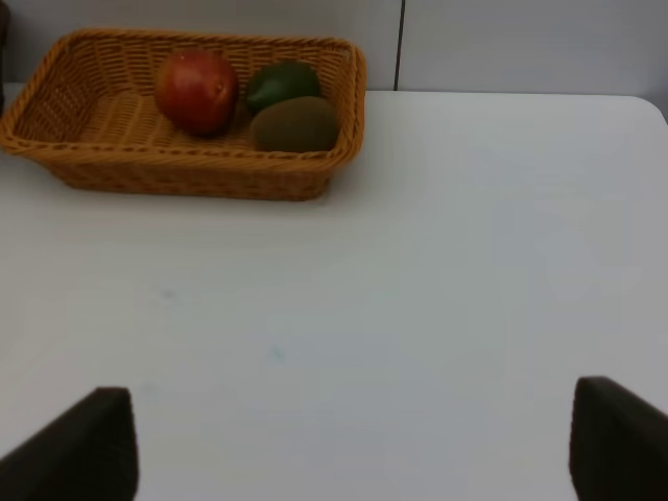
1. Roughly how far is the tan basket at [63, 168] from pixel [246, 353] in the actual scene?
22.8 centimeters.
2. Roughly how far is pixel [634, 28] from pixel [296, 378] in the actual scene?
48.4 centimeters.
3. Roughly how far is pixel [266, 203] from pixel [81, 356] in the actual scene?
19.9 centimeters.
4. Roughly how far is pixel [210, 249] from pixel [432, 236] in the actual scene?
18.4 centimeters.
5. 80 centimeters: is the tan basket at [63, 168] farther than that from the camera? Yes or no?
No.
